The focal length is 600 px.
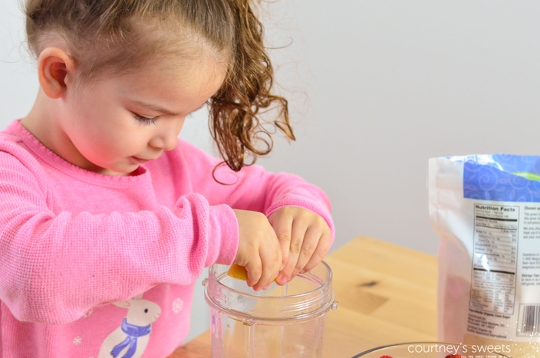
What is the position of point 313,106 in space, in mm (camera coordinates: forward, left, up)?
(1496, -108, 181)

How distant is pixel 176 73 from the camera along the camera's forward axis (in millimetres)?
587

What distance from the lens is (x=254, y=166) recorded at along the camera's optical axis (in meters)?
0.87

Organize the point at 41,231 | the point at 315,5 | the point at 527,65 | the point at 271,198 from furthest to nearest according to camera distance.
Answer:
the point at 315,5 → the point at 527,65 → the point at 271,198 → the point at 41,231

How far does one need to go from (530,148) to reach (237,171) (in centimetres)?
73

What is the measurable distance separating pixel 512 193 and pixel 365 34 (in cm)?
85

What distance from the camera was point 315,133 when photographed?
59.9 inches

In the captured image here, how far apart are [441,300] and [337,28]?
0.90m

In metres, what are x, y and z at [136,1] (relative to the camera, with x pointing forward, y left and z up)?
(0.57, 0.13, 0.17)

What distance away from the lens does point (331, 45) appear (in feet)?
4.71

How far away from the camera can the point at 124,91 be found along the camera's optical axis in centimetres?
59

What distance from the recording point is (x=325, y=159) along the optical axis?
60.1 inches

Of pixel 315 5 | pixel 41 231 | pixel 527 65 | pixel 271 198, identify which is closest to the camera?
pixel 41 231

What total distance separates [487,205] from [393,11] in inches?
32.5

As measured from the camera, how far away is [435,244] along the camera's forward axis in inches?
56.0

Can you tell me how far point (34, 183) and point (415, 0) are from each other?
953 mm

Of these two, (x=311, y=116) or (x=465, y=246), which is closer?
(x=465, y=246)

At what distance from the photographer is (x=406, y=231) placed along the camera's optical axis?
4.78 ft

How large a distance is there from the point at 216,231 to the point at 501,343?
313mm

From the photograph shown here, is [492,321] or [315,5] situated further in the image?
[315,5]

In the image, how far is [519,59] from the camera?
1210 mm

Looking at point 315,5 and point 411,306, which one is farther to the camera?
point 315,5

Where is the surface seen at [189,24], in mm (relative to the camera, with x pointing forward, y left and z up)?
(597, 81, 154)
